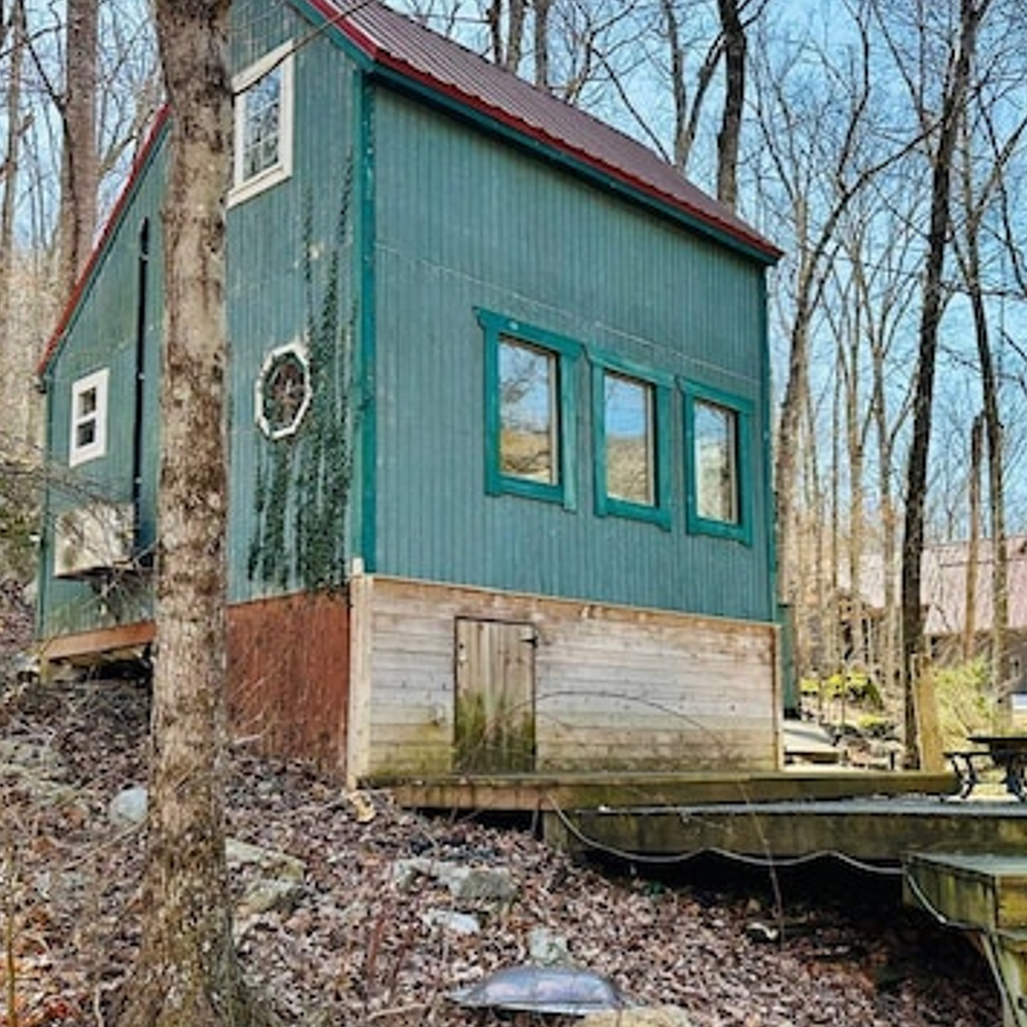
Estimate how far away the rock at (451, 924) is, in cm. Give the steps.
Opposite edges: (422, 915), (481, 929)
True size ≈ 28.0 cm
Apparent size = √((481 - 422)² + (929 - 915)²) = 61 px
Focal length ≈ 1200 px
Depth = focal length · true size / apparent size = 1200 · 28.0 / 61 = 550.8 cm
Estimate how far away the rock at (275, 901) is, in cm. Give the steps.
Opposite edges: (237, 904), (305, 888)
True size ≈ 32.7 cm
Apparent size = √((305 - 237)² + (904 - 888)²) = 70 px
Depth = focal length · true size / apparent size = 1200 · 32.7 / 70 = 560.6 cm
